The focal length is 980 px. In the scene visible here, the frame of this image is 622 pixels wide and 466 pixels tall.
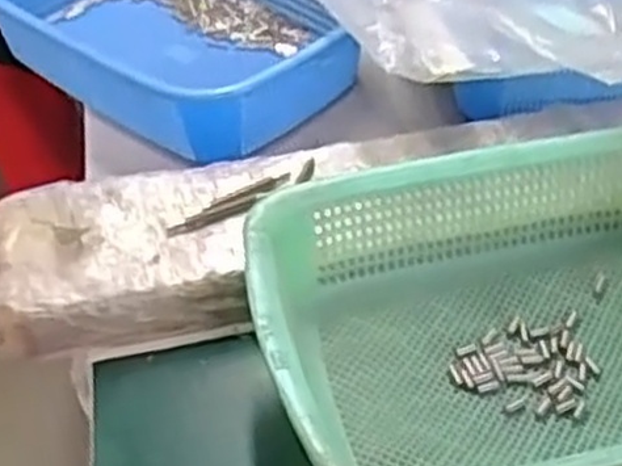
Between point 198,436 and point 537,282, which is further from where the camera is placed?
point 537,282

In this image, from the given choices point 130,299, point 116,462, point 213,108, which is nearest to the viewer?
point 116,462

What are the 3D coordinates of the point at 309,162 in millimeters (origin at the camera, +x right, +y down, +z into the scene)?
(-1, -43, 620)

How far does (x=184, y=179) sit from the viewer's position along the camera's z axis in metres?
0.627

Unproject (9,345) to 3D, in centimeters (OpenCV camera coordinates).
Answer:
(-16.6, 6.3, 55.1)

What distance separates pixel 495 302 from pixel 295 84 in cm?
21.1

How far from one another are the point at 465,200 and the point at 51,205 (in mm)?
245

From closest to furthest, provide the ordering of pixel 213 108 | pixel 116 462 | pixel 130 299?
1. pixel 116 462
2. pixel 130 299
3. pixel 213 108

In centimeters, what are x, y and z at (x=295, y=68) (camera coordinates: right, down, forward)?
(-0.9, -10.7, 66.3)

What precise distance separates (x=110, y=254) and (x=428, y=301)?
0.187 meters

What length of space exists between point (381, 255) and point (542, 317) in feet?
0.332

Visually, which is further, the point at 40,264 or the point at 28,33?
the point at 28,33

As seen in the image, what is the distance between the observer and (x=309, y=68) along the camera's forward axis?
0.673 metres

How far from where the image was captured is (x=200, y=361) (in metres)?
0.563

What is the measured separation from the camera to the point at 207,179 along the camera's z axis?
2.062ft

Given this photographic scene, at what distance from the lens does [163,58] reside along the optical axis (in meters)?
0.787

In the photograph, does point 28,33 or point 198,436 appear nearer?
point 198,436

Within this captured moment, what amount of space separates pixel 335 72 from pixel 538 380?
281 mm

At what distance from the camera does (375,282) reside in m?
0.579

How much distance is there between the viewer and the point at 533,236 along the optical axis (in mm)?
596

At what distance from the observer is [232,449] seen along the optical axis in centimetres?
51.4

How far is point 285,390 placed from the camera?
1.427ft

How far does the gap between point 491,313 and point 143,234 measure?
0.689 feet
